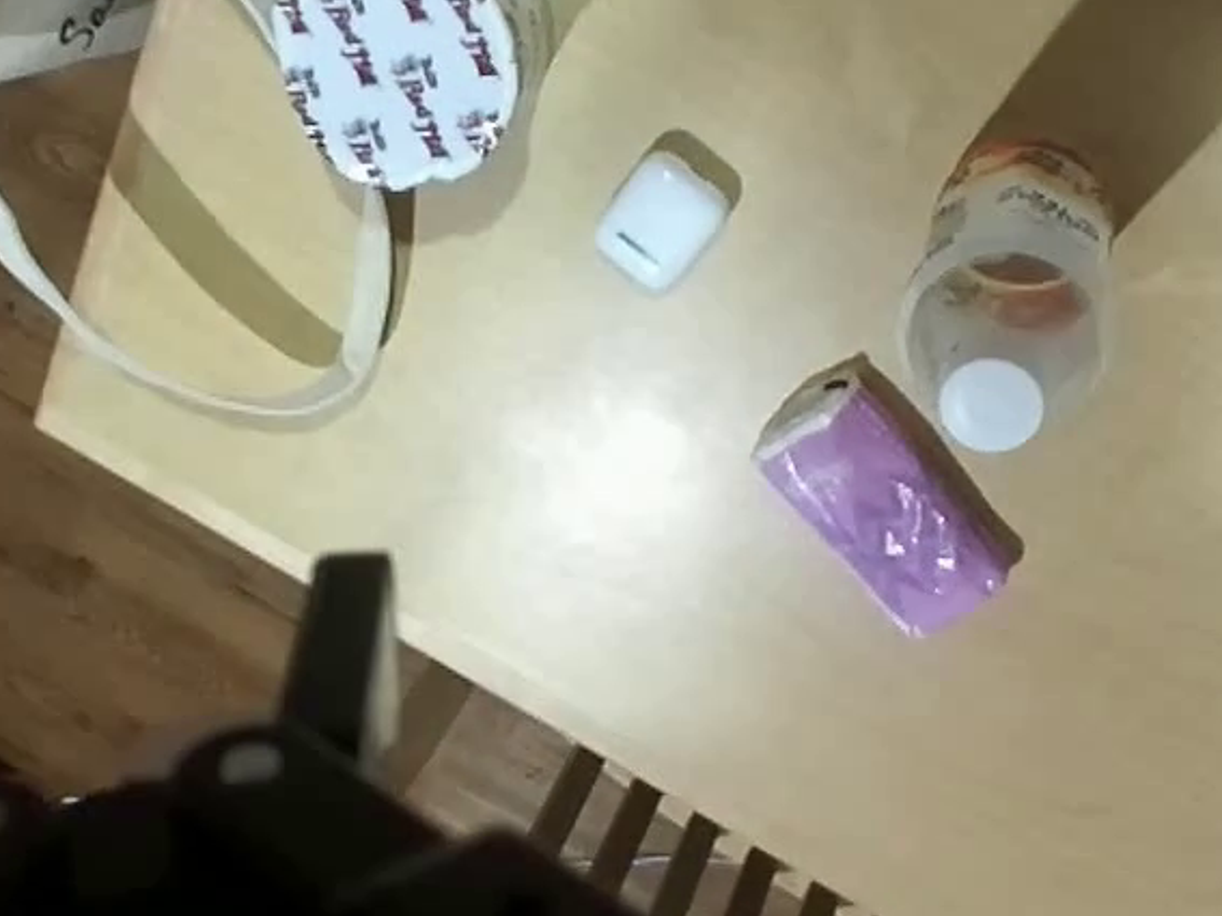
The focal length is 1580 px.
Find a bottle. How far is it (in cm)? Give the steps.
Position in the image: (1009, 287)
Edge pixels: (907, 290), (1105, 303)
Span in the image = √((1105 − 907)² + (303 − 290)²) = 198 px
True span ≈ 5.9 cm
Depth = focal length × true span ÷ span in the image = 1580 × 5.9 ÷ 198 = 47.1 cm
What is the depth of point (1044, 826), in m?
0.742
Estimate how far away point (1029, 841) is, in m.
0.747
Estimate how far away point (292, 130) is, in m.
0.717
